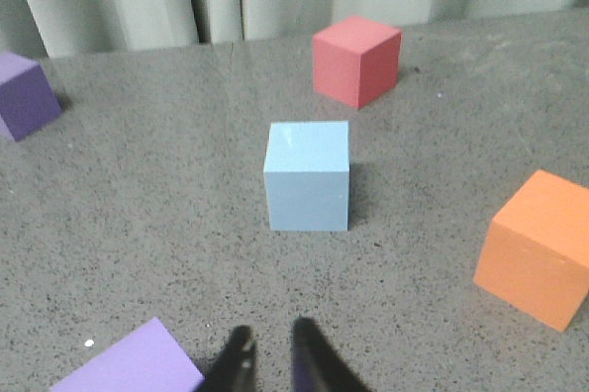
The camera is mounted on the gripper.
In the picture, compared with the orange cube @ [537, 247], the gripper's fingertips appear lower.
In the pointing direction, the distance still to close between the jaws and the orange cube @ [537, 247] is 0.158 meters.
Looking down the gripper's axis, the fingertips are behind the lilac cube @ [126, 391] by 0.093 meters.
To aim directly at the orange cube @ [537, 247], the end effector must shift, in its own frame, down.
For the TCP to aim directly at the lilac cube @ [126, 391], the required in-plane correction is 0.072 meters to the left and 0.085 meters down.
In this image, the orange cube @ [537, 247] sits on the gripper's right.
